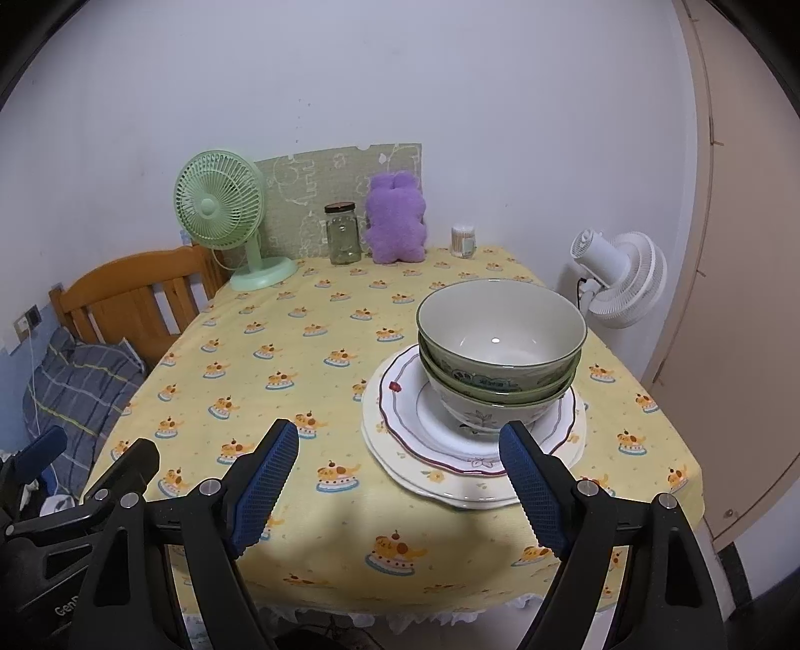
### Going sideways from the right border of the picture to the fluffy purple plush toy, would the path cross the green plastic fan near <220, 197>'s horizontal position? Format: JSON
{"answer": "no"}

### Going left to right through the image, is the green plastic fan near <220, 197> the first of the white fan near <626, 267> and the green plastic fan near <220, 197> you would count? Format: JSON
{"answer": "yes"}

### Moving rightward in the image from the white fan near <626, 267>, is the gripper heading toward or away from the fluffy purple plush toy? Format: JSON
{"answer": "away from"}

